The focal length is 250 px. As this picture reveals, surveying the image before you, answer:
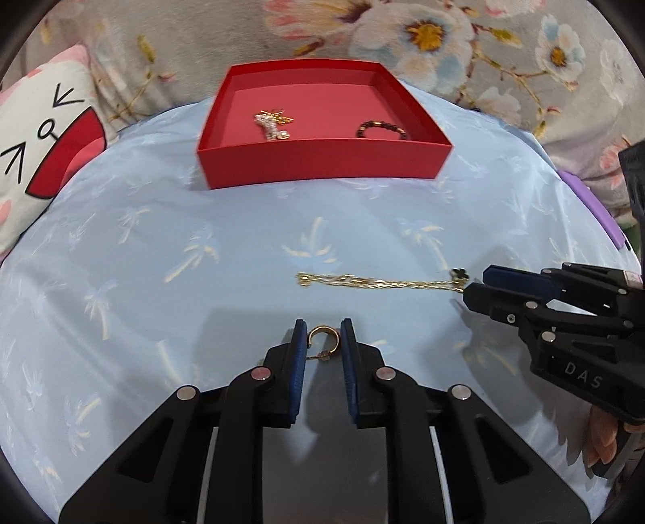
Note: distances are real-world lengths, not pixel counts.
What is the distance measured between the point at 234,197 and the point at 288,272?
0.320 ft

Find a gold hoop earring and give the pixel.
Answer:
(322, 338)

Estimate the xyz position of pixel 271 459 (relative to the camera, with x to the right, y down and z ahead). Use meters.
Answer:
(-0.024, 0.091, 0.085)

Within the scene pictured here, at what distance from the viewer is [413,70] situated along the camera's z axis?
31.8 centimetres

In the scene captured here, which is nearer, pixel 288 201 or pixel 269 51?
pixel 288 201

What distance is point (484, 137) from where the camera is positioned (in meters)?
0.293

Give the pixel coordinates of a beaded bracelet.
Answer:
[381,129]

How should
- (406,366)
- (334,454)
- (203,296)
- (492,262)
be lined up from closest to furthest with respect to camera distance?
(334,454)
(406,366)
(203,296)
(492,262)

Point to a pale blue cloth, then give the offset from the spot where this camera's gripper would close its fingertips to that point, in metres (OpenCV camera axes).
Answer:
[161, 250], offset (-0.125, -0.043, 0.032)

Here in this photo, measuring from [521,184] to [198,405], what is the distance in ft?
1.286

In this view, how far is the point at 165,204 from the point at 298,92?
0.857 feet

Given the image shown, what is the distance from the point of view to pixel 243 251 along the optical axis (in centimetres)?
16.5

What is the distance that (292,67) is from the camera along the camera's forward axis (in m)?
0.301

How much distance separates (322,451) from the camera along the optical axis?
3.54 inches

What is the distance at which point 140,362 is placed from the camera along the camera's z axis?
107mm

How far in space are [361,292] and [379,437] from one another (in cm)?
8.6

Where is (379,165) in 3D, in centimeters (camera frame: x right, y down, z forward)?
(5.4, -9.2, 21.9)

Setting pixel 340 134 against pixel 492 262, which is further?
pixel 340 134

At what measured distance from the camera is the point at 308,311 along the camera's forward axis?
14.0cm

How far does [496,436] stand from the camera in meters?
0.044
